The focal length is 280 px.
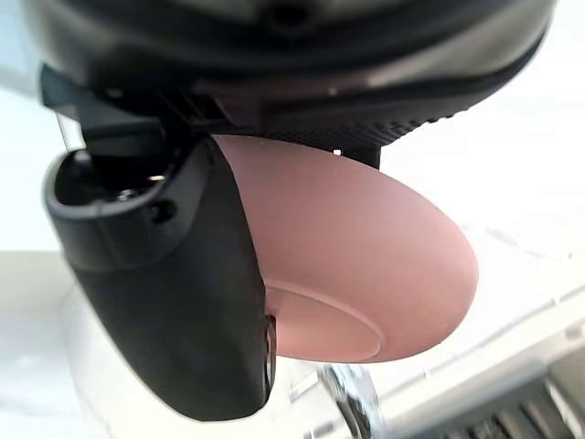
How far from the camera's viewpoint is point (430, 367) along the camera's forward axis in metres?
0.435

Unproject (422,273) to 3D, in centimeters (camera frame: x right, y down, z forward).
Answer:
(4.1, 1.6, 8.8)

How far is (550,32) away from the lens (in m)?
0.400

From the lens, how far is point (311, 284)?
0.266 ft

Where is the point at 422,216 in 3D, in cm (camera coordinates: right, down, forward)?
(4.0, -0.3, 8.7)

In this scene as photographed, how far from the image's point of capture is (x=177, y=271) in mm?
52

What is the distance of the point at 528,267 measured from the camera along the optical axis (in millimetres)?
387

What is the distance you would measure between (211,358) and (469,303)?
9.1cm

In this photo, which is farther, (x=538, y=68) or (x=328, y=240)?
(x=538, y=68)

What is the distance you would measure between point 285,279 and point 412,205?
0.045 metres

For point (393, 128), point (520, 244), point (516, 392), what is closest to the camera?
point (393, 128)

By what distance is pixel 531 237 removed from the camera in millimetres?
389

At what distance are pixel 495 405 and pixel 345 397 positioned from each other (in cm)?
17.1

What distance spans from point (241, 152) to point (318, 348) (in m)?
0.111

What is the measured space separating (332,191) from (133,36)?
5.5 cm

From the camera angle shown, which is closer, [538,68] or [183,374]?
[183,374]

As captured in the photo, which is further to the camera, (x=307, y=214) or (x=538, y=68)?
(x=538, y=68)

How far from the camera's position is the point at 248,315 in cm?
6.7

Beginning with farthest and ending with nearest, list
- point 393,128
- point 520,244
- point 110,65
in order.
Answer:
point 520,244 > point 393,128 > point 110,65

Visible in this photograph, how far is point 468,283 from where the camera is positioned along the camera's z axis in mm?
97

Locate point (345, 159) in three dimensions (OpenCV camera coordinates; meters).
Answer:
(0.014, -0.019, 0.079)

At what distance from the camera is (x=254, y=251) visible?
7.4 centimetres

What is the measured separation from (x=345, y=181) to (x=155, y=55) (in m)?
0.053
